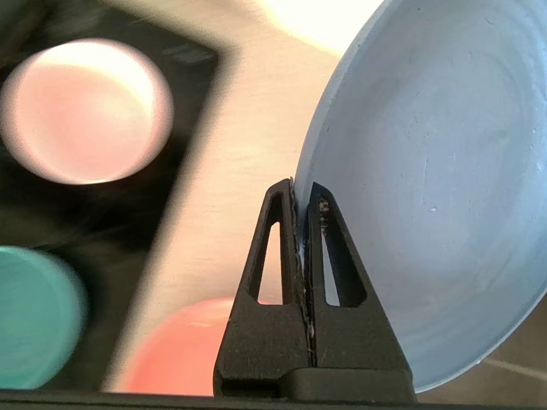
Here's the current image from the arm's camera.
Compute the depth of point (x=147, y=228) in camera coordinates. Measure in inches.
Roughly 14 inches.
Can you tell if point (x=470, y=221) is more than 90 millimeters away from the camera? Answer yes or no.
Yes
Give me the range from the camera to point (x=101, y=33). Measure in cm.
Somewhere near 37 centimeters.
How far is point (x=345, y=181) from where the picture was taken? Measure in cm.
It's 17 centimeters away.
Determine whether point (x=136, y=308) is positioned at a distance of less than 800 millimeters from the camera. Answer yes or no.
Yes
